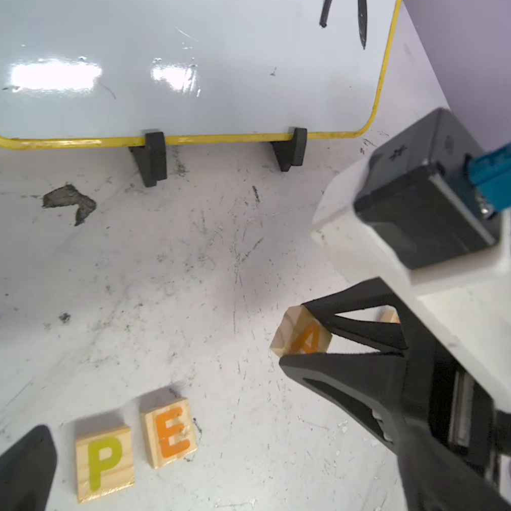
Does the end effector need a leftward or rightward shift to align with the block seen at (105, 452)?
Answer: Hmm, left.
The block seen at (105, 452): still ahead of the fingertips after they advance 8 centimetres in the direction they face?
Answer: no
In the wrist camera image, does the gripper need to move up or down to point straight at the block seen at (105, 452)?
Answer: In the picture, down.
